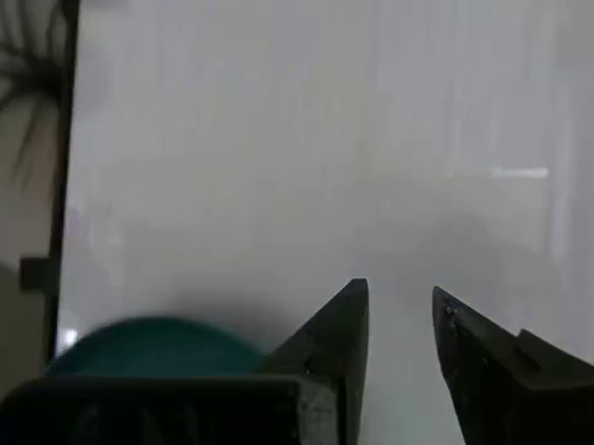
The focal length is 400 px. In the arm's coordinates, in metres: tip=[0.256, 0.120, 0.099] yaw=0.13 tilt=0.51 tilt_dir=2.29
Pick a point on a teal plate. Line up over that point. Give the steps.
Teal plate: pixel (155, 346)
Spot straight below the gripper: (435, 272)
Gap right in the image: about -0.164 m
Gap up in the image: about -0.048 m
Image right, in the arm's axes = (cos(yaw), sin(yaw)) = (cos(0.13), sin(0.13)) = (0.992, 0.130)
Image up, in the arm's axes = (-sin(yaw), cos(yaw)) = (-0.130, 0.992)
Move = gap right * image right + gap up * image up = -0.164 * (0.992, 0.130) + (-0.048) * (-0.130, 0.992) = (-0.156, -0.069) m
New position = tip + move = (0.256, 0.120) + (-0.156, -0.069) = (0.100, 0.051) m
Distance to move = sqrt((-0.156)^2 + (-0.069)^2) = 0.171 m
Already lined up (within 0.02 m)? 0.171 >= 0.02, so no
